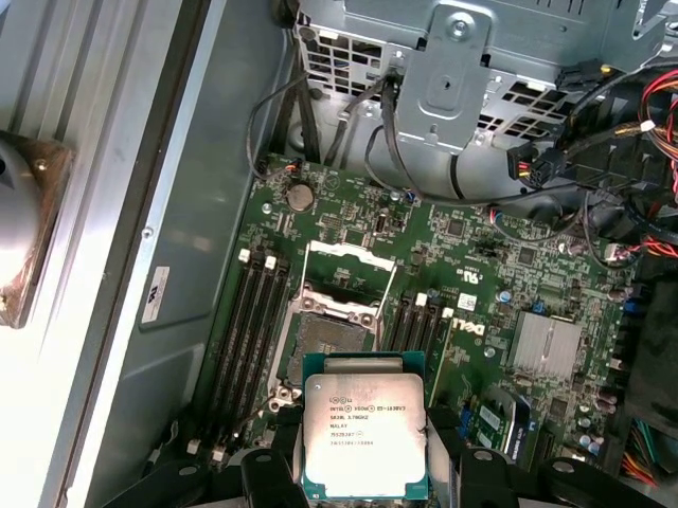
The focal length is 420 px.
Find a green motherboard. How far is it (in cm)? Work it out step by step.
Position in the image: (467, 293)
Endpoints: (224, 292), (599, 386)
Size in pixels = √((599 - 224)² + (386 - 292)²) = 387 px
Real size ≈ 29.7 cm
Distance from the camera = focal length × real size / size in pixels = 420 × 29.7 / 387 = 32.2 cm
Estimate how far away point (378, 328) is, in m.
0.315
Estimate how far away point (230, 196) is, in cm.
29.3
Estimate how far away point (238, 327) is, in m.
0.321
